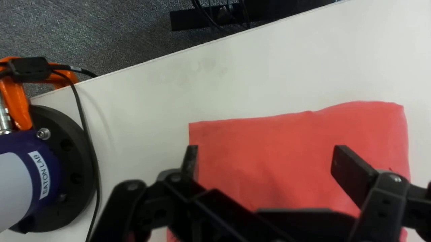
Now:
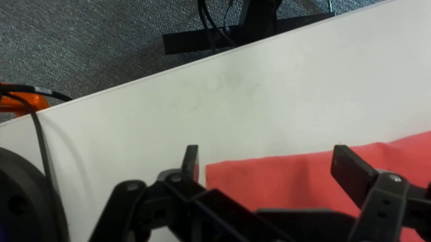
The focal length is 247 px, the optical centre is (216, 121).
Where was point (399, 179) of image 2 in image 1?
on the gripper
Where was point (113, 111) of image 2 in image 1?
[126, 85]
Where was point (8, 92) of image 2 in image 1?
[54, 70]
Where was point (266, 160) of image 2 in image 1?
[230, 122]
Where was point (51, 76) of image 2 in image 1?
[69, 50]
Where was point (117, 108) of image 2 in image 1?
[128, 83]
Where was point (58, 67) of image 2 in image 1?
[74, 41]
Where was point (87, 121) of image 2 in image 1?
[109, 92]
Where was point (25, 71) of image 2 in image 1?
[46, 45]
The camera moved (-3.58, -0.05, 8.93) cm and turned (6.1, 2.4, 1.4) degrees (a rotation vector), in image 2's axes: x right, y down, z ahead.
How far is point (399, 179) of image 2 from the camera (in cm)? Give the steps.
In image 1: it moves with the camera, so can't triangulate
Depth ≈ 11.3 cm
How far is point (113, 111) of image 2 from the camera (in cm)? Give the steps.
In image 1: (126, 85)
Lens distortion: small
With the camera's turn undone = (126, 85) rotated by (-6.1, -2.4, -1.4) degrees = (114, 114)
Disparity in y = 114 - 111 = 3 px, too small to triangulate
Depth ≈ 20.6 cm
